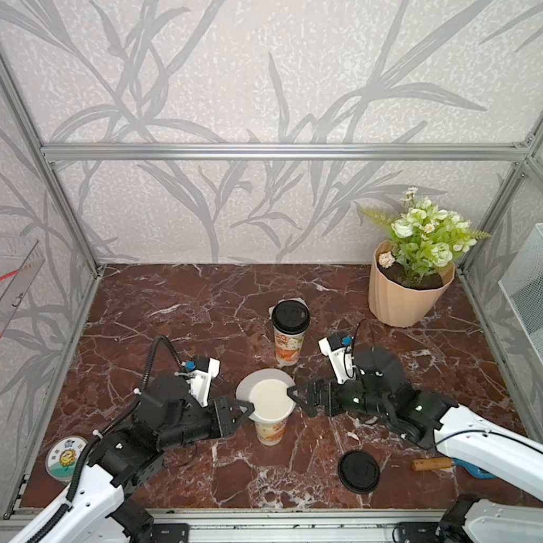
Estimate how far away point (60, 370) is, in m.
1.05
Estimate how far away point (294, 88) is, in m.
0.87
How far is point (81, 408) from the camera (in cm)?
93.8
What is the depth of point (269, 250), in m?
1.23
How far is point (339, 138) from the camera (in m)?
0.96
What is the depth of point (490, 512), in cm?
61.3
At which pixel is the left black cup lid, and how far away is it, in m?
(288, 317), 0.881 m
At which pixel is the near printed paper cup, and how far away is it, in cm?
(289, 346), 91.9 cm
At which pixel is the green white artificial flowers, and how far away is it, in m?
(425, 238), 0.855 m
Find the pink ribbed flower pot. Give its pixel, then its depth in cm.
(396, 298), 97.2 cm
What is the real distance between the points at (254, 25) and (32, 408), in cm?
99.6
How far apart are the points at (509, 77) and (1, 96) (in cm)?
109.7
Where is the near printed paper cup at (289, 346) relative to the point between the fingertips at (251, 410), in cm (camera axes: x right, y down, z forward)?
8.4, -10.0, 17.5
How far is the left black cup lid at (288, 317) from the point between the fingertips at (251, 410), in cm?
23.3
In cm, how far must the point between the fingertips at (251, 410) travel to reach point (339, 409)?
16.4
